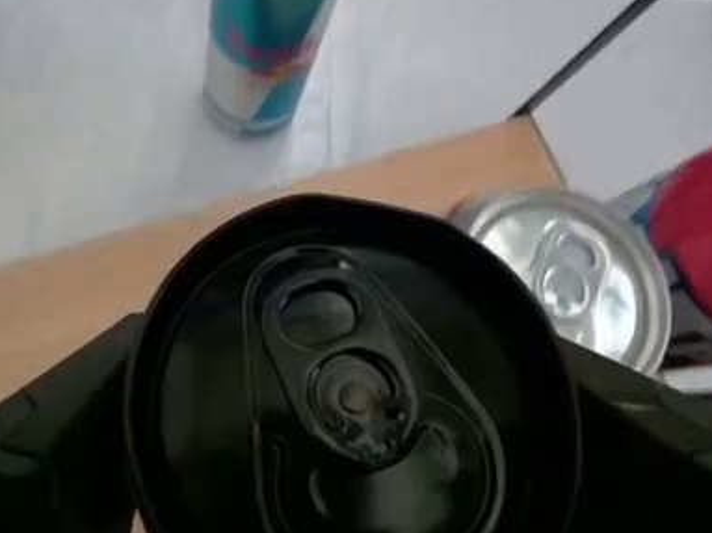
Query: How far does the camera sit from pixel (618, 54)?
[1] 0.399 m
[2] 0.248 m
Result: [1]
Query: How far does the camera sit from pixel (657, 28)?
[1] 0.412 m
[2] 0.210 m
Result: [1]
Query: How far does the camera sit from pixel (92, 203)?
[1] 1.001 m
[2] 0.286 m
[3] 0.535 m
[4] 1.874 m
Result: [2]
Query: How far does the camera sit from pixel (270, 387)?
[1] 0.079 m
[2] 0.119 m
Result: [1]
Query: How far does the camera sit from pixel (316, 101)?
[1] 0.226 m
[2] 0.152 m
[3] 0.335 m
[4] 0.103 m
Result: [3]
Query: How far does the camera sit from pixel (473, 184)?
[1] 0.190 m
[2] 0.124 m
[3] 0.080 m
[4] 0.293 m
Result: [4]
